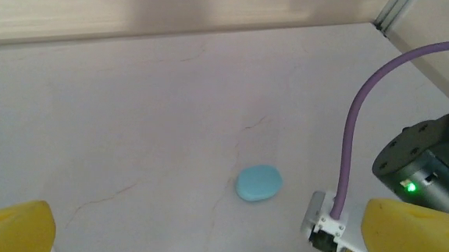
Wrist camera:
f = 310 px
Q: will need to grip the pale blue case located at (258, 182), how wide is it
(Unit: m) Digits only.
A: 0.043
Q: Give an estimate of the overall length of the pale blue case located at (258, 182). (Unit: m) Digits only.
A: 0.061
